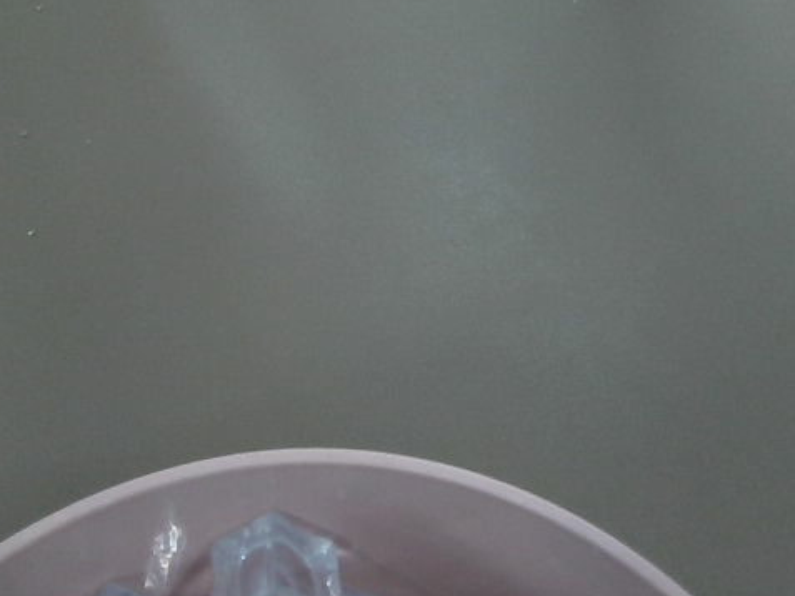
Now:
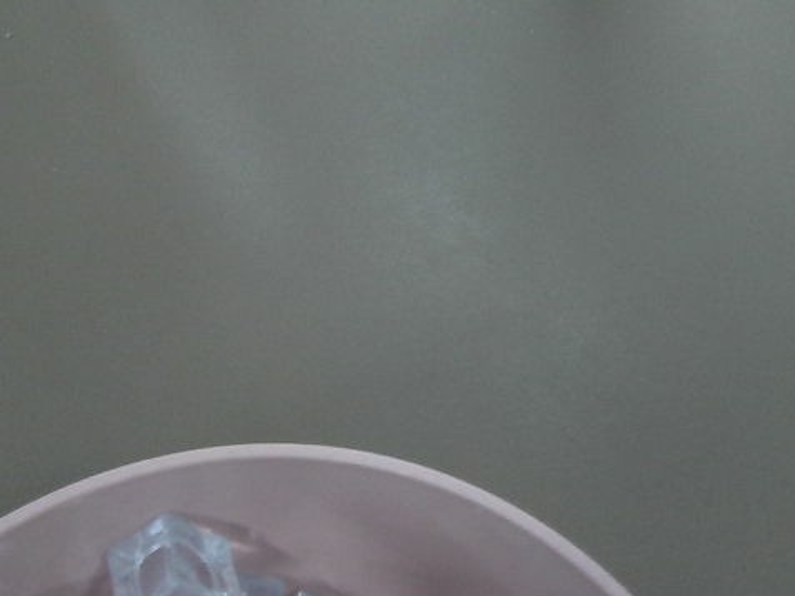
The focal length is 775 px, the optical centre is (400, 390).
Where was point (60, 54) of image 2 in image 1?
[93, 27]
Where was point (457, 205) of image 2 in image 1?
[500, 176]
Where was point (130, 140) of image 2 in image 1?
[166, 114]
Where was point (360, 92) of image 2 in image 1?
[398, 61]
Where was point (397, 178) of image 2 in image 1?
[438, 149]
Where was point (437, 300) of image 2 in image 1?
[482, 273]
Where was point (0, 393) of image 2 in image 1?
[44, 370]
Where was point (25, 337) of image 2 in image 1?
[67, 313]
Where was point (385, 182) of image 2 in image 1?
[426, 153]
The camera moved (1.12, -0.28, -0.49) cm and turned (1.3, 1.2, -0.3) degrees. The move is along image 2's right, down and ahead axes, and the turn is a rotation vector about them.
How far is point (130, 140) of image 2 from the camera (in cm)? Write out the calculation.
In image 1: (166, 114)
Lens distortion: small
Corrected for the turn = (166, 114) rotated by (-1.3, -1.2, 0.3) degrees = (151, 131)
Shift in x = 151 - 130 = 21 px
Pixels from centre = 151 - 400 = -249 px
Depth = (focal length * move right - pixels from centre * move ahead) / shift = (775 * 1.12 - (-249) * (-0.49)) / 21 = (868 - 122.01) / 21 = 745.99 / 21 = 35.5 cm
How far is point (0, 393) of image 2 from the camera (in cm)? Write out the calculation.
In image 1: (44, 370)
Lens distortion: small
Corrected for the turn = (44, 370) rotated by (-1.3, -1.2, 0.3) degrees = (24, 386)
Shift in x = 24 - 0 = 24 px
Pixels from centre = 24 - 400 = -376 px
Depth = (focal length * move right - pixels from centre * move ahead) / shift = (775 * 1.12 - (-376) * (-0.49)) / 24 = (868 - 184.24) / 24 = 683.76 / 24 = 28.5 cm
